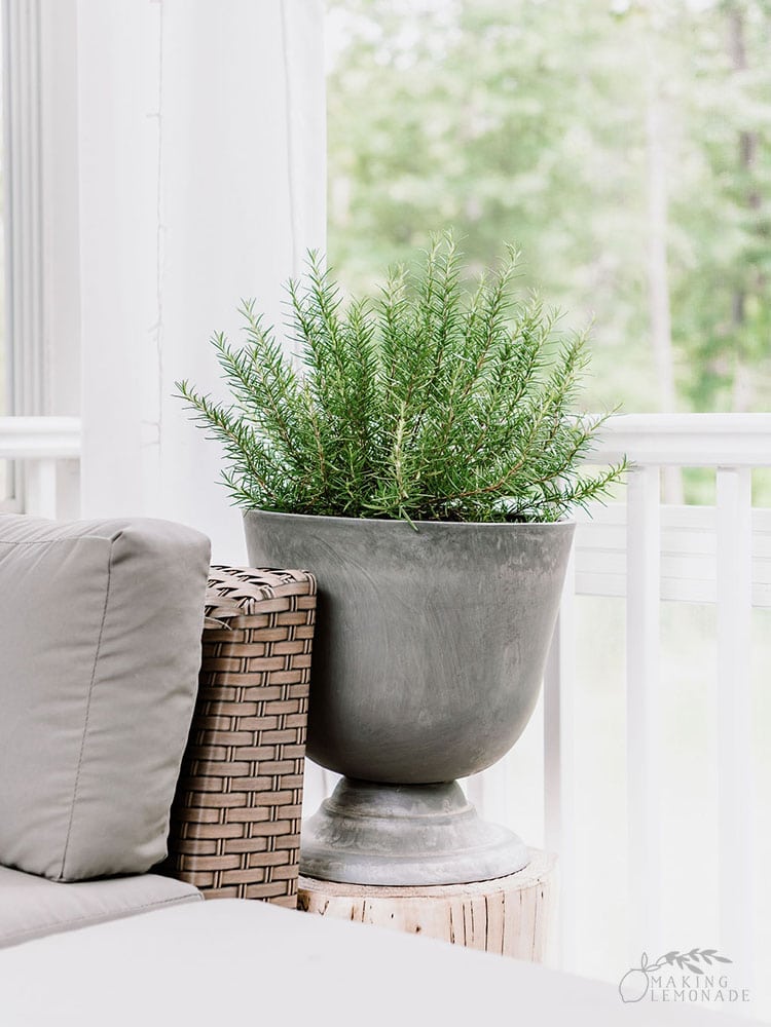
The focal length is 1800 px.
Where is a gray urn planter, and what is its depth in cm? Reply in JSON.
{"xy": [417, 683], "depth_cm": 214.3}
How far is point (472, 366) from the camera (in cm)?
217.6
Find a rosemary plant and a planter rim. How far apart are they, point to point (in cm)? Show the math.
Rosemary plant: pixel (408, 401), depth ~ 215.8 cm
Planter rim: pixel (419, 525), depth ~ 211.4 cm
Offset across the image ~ 14.9 cm
Depth offset = 215.8 - 211.4 = 4.4 cm
Straight-line distance = sqrt(offset across the image**2 + depth offset**2) = sqrt(14.9**2 + 4.4**2) = 15.5 cm
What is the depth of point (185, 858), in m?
2.13
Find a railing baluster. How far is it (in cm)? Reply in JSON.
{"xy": [737, 714], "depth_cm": 230.4}
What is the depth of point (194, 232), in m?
2.50
